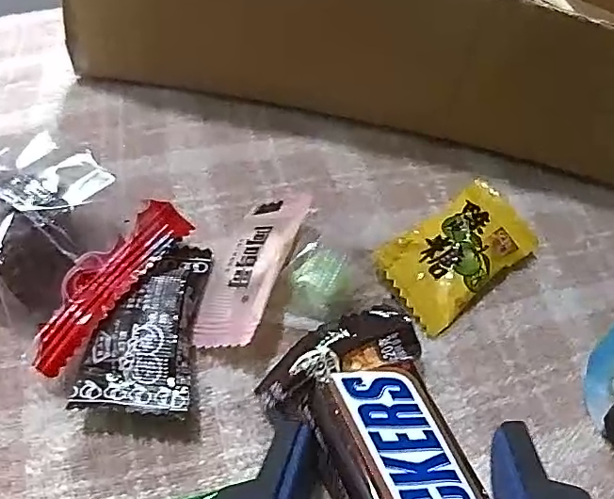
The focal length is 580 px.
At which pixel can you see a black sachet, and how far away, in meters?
(140, 341), 0.128 meters

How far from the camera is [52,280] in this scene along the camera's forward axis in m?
0.132

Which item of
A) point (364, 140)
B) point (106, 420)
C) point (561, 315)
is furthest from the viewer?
point (364, 140)

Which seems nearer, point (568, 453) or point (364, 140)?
point (568, 453)

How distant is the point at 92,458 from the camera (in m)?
0.119

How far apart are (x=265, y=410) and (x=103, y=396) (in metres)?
0.037

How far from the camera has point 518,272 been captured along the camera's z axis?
162mm

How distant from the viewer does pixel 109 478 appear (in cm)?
11.6

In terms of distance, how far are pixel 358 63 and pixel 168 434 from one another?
119 mm

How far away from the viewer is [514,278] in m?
0.160

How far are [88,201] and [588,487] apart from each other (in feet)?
0.470

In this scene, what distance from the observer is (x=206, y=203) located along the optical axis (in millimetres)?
167

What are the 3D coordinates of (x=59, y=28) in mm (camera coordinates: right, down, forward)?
(-110, -96, 225)

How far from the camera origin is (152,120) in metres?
0.189

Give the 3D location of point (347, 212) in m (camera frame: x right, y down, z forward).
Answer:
(0.012, -0.011, 0.170)

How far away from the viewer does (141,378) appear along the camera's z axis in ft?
0.408

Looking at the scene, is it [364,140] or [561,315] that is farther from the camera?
[364,140]

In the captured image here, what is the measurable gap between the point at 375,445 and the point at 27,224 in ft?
0.304
